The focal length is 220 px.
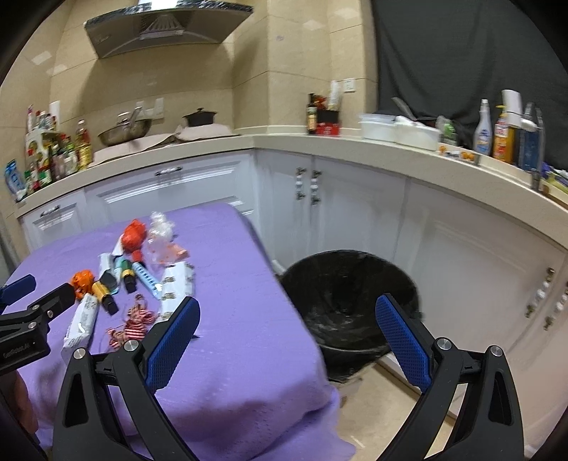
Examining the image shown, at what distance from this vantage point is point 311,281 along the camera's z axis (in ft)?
1.58

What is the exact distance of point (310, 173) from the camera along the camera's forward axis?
28.55 inches

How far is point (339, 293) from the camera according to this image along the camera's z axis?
51.9 centimetres

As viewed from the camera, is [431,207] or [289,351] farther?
[431,207]

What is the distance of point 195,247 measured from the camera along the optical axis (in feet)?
1.23

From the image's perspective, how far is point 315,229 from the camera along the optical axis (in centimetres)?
79.4

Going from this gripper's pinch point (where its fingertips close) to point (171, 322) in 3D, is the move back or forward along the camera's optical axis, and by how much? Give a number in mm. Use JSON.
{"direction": "back", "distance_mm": 47}

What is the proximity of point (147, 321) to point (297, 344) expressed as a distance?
18.2 cm

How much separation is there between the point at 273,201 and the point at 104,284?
0.81 meters

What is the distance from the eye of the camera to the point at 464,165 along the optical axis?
292mm

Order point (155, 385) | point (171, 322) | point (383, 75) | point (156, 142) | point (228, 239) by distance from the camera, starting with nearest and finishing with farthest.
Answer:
1. point (155, 385)
2. point (171, 322)
3. point (228, 239)
4. point (156, 142)
5. point (383, 75)

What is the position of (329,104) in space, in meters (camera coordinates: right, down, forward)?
(0.241, -0.771, 1.063)

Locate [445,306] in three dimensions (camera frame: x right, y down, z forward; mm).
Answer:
(393, 169, 418)

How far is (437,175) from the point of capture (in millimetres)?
351

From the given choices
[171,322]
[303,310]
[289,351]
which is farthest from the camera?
[303,310]

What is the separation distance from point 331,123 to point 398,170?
86.1 cm

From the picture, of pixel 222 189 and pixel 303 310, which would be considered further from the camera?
pixel 222 189

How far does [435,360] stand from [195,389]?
19.4 cm

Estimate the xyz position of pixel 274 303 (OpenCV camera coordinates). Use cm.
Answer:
(-1.6, 8.0, 26.2)

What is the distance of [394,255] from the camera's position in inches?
21.11

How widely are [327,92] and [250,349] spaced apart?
1.41 metres

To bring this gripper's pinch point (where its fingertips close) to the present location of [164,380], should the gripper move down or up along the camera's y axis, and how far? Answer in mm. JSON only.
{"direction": "down", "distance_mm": 19}

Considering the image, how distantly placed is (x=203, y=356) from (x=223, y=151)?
0.88 m

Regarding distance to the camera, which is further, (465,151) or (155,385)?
(465,151)

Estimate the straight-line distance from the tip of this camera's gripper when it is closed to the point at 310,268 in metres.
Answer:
0.36

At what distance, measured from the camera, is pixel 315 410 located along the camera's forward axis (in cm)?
23.8

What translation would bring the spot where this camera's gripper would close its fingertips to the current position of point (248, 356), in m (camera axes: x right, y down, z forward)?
(-0.040, 0.081, 0.063)
